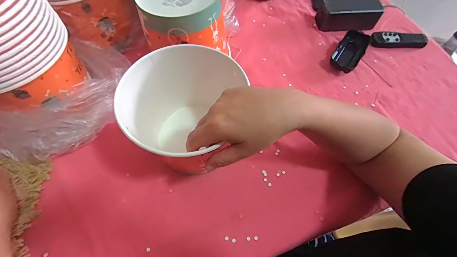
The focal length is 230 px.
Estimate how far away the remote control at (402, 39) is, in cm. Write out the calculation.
Edge pixels: (371, 39), (428, 40)
Physical span across the line of sight ≈ 12.6 cm
Span in pixels = sqrt((428 - 371)^2 + (40 - 39)^2) = 57 px
Distance = focal length * physical span / span in pixels = 230 * 12.6 / 57 = 50.8 cm
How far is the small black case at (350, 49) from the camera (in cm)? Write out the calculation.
Edge pixels: (361, 32), (339, 70)
Physical span across the line of sight ≈ 9.3 cm
Span in pixels = sqrt((361 - 339)^2 + (70 - 32)^2) = 44 px
Distance = focal length * physical span / span in pixels = 230 * 9.3 / 44 = 48.6 cm
